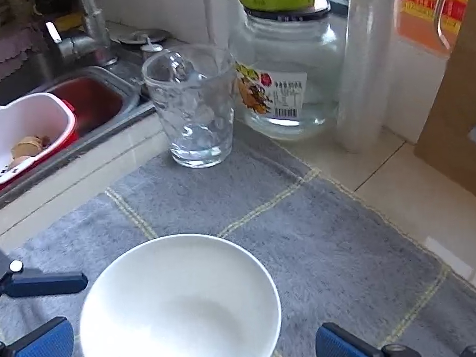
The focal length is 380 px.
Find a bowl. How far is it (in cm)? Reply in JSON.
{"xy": [179, 323], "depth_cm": 25.4}
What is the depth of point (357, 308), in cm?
24.9
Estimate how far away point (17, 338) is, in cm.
26.6
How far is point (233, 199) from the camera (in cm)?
33.2
